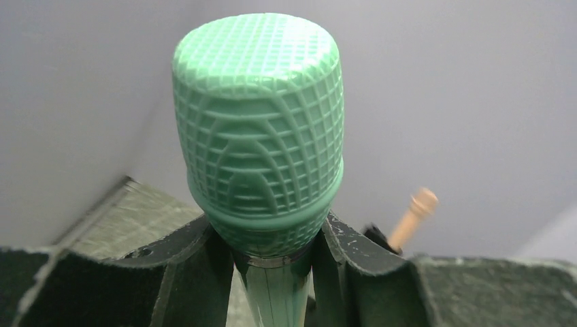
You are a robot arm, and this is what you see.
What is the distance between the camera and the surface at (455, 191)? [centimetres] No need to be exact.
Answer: About 87 centimetres.
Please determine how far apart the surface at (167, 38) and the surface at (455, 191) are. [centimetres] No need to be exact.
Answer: Straight line: 87 centimetres.
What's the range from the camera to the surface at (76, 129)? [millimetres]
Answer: 473 millimetres.
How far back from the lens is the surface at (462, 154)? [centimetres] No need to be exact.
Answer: The surface at (462, 154) sits about 82 centimetres away.
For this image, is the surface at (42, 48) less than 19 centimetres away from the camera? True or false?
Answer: false
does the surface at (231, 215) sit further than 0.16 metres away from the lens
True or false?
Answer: false
